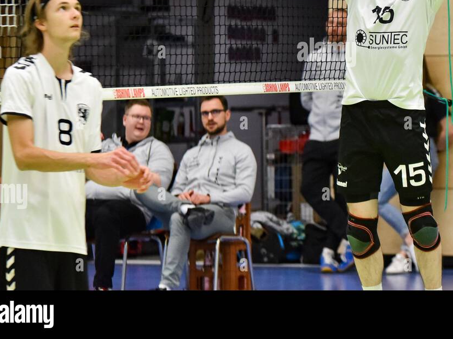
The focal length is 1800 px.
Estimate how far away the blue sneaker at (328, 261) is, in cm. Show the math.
Opposite edges: (326, 248), (326, 273)
True size parallel to the image plane ≈ 24.2 cm
Apparent size = 273 - 248 = 25 px
Depth = focal length · true size / apparent size = 1800 · 24.2 / 25 = 1742.4 cm
